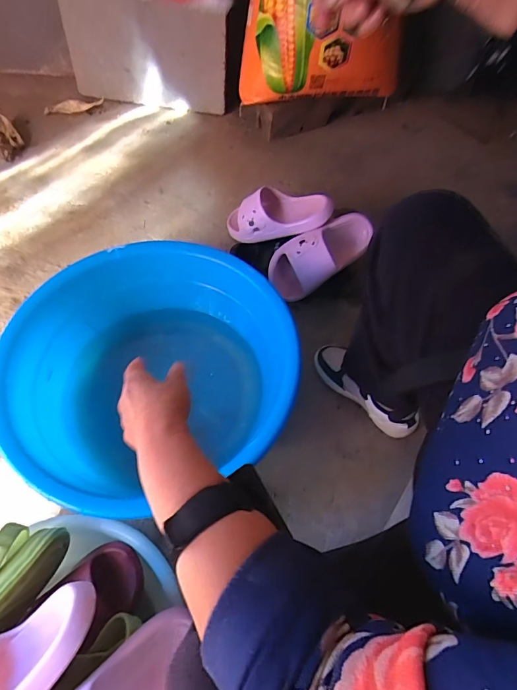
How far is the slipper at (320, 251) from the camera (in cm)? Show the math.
Opposite edges: (273, 287), (366, 218)
Real size across the line of sight ≈ 23.6 cm
Size in pixels = √((366 − 273)² + (287 − 218)²) = 116 px
Focal length ≈ 400 px
Depth = focal length × real size ÷ size in pixels = 400 × 23.6 ÷ 116 = 81.4 cm
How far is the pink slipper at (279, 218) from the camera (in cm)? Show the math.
Opposite edges: (226, 224), (333, 204)
Real size across the line of sight ≈ 23.6 cm
Size in pixels = √((333 − 226)² + (224 − 204)²) = 109 px
Depth = focal length × real size ÷ size in pixels = 400 × 23.6 ÷ 109 = 86.6 cm
